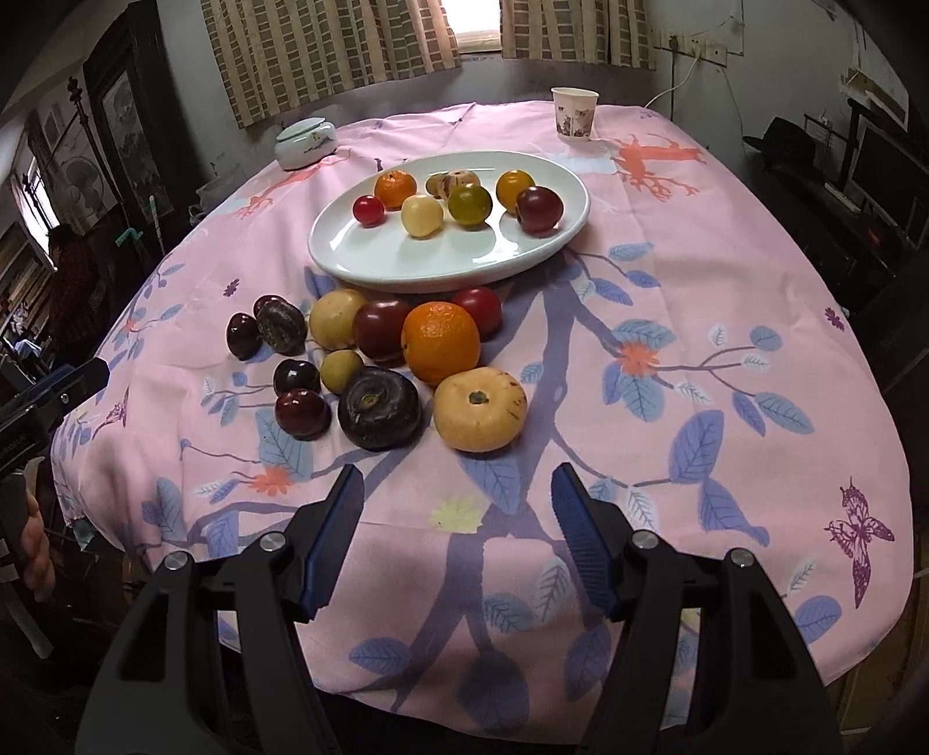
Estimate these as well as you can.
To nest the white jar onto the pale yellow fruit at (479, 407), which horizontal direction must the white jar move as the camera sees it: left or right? right
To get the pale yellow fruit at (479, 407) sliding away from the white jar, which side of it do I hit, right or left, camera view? left
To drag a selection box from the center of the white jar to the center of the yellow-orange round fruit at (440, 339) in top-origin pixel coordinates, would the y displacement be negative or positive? positive
